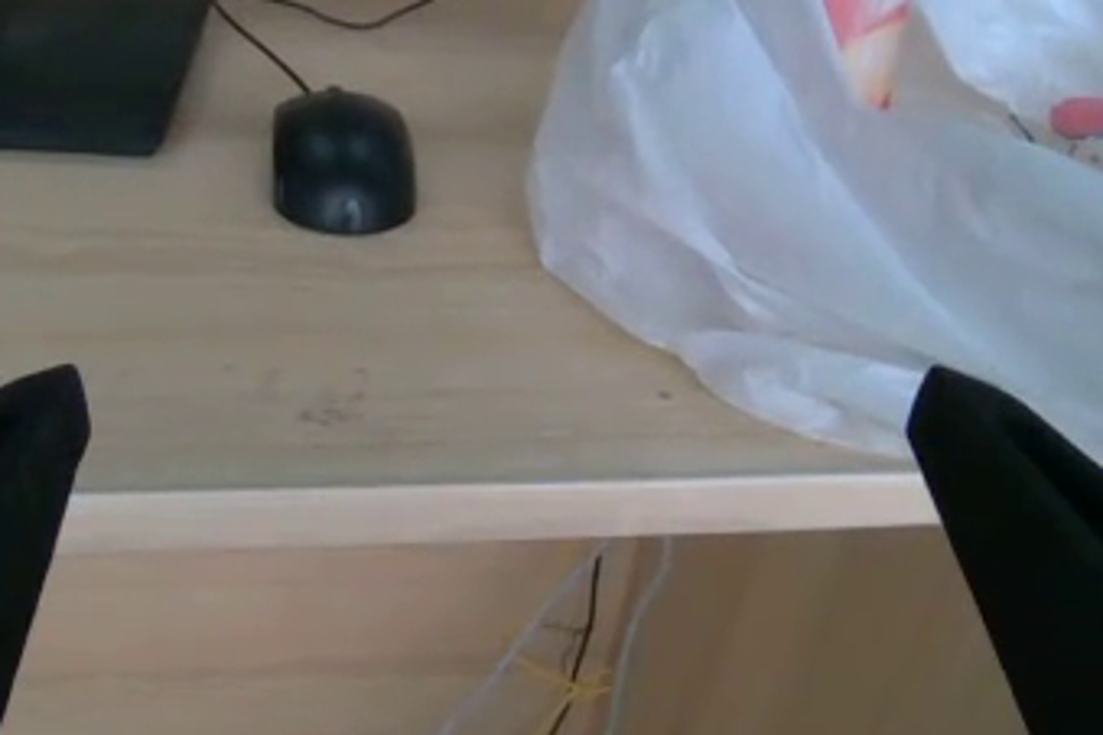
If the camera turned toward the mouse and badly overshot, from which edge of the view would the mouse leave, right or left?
Right
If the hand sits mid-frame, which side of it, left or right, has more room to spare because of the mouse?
Right
